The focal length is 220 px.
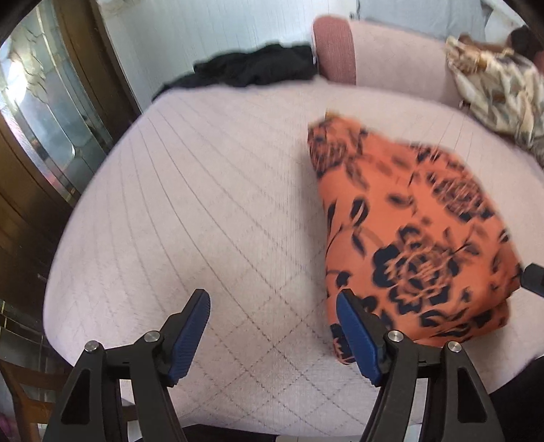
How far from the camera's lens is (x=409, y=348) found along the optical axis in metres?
0.058

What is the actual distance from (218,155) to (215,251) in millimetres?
174

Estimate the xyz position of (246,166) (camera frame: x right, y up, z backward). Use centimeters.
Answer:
(-3.6, 7.8, -31.1)

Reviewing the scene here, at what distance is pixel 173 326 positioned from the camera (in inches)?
2.95

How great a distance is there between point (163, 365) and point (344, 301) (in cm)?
8.3

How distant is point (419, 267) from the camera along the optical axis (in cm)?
14.3

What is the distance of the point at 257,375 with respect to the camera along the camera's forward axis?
158 mm

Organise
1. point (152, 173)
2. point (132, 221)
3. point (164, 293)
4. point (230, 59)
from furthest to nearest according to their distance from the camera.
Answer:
point (230, 59)
point (152, 173)
point (132, 221)
point (164, 293)

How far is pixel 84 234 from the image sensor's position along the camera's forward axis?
0.879 ft

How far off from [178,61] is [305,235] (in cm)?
94.9

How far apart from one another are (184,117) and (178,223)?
0.996 ft

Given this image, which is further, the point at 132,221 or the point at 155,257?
the point at 132,221

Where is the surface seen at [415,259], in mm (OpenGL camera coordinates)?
(114, -29, -147)

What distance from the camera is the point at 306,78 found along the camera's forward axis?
47.4cm

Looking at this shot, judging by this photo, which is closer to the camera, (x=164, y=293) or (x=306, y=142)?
(x=164, y=293)

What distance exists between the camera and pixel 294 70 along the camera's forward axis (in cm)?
44.9

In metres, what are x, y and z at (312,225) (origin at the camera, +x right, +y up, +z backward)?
(0.046, -0.005, -0.245)

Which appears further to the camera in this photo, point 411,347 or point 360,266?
point 360,266

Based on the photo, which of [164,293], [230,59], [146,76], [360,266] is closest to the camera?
[360,266]

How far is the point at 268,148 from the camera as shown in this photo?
1.098ft

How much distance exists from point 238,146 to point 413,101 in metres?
0.552

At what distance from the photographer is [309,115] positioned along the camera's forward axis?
0.399 metres

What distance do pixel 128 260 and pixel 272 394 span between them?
0.736ft
